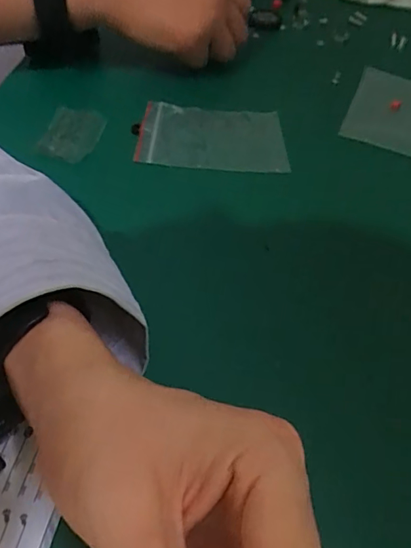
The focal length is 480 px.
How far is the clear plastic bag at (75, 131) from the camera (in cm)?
36.4
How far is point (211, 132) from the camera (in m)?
0.37
